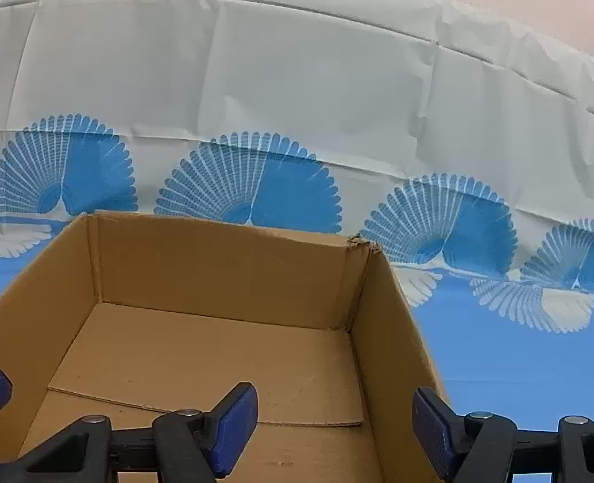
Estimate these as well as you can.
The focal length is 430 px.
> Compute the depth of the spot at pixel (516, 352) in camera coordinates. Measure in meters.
0.469m
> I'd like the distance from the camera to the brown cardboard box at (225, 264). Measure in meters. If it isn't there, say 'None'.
0.404m
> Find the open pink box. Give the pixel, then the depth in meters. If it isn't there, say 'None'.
None
